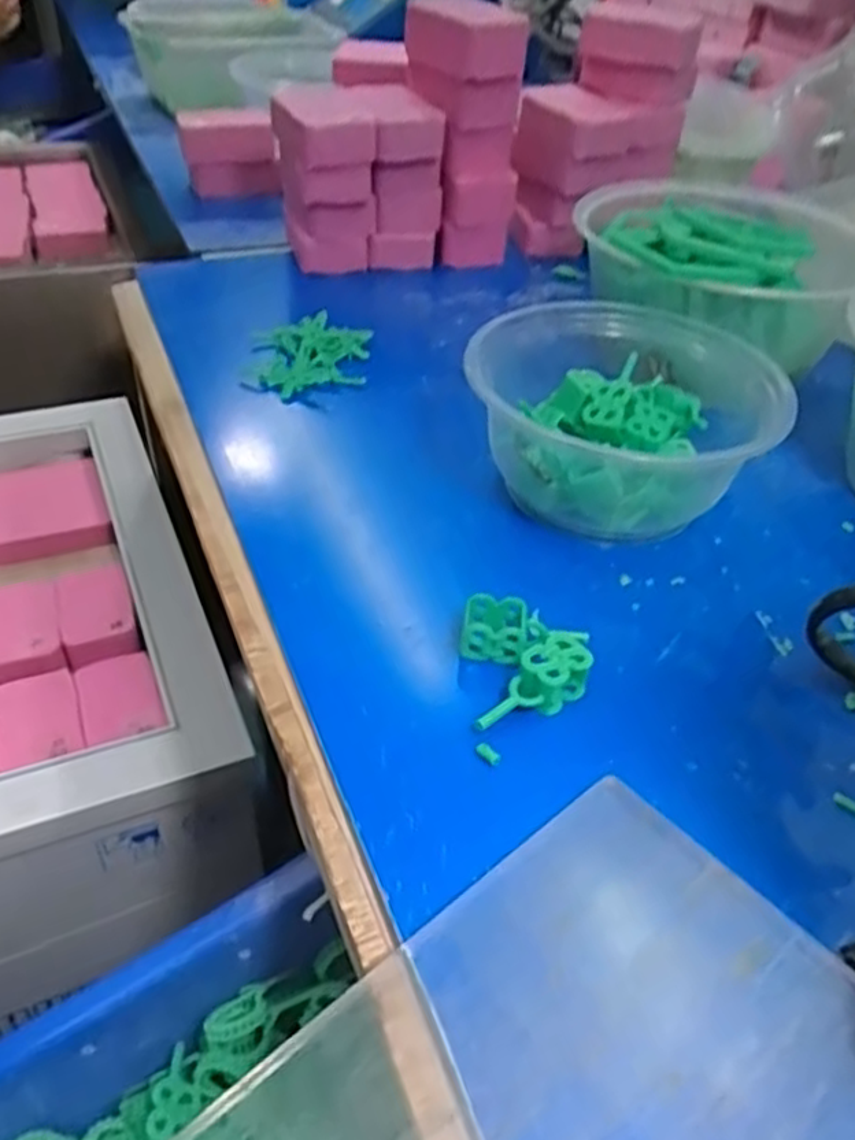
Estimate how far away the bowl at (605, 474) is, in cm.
39.2
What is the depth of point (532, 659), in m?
0.294
